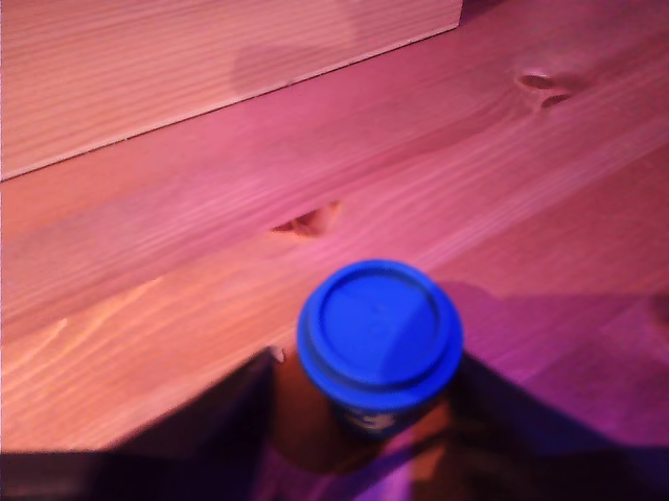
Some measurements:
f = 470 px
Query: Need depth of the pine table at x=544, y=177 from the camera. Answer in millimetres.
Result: 184 millimetres.
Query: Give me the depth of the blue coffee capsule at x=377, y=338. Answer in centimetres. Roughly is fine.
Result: 10 centimetres or so.
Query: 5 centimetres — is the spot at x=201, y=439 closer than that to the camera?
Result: No.
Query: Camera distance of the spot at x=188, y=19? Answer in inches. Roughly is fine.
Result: Somewhere near 7 inches.
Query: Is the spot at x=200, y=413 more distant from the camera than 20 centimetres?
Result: No.
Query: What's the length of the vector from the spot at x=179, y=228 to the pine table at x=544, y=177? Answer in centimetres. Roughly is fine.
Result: About 14 centimetres, straight-line.
